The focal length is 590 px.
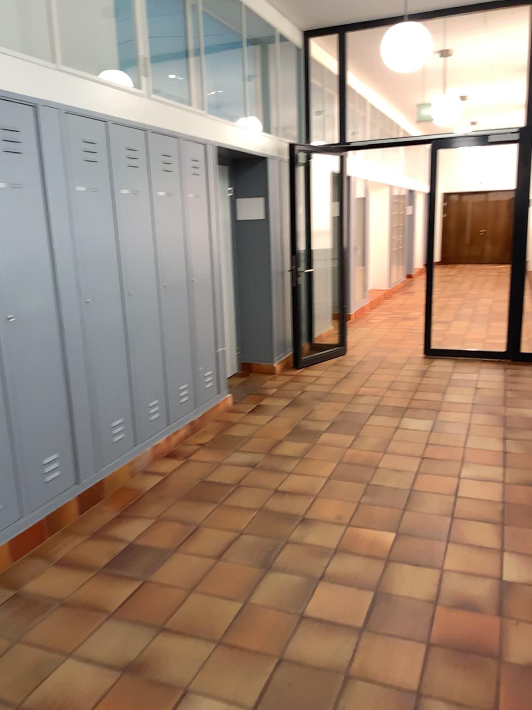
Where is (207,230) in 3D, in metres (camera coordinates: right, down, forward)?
(-0.46, -0.94, 4.72)

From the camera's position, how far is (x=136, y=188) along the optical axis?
3752mm

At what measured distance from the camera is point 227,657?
219 cm

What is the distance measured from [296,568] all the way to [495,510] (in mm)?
1228

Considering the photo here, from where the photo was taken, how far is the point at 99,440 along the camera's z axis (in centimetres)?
351

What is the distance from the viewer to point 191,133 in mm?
4332

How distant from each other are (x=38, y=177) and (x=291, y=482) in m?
2.23

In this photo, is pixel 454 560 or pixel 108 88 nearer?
pixel 454 560

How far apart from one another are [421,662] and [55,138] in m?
2.90

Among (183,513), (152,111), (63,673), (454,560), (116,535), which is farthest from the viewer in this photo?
(152,111)

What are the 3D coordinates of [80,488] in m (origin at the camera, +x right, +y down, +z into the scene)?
(-1.05, 0.80, 3.37)

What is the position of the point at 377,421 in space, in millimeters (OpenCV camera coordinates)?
(886, 588, 4668)

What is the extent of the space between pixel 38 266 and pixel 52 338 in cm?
38

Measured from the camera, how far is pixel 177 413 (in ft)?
14.4

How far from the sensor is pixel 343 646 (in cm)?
222

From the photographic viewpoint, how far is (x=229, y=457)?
4047mm

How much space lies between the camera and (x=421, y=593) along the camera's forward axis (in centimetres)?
253

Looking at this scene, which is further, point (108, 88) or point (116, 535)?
point (108, 88)

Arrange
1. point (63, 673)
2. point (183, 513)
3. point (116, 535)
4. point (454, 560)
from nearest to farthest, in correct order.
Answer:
point (63, 673) → point (454, 560) → point (116, 535) → point (183, 513)

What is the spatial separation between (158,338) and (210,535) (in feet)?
5.04

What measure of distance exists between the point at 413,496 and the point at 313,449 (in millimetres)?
913

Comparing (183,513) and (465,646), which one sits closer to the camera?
(465,646)

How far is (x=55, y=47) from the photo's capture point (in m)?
3.55
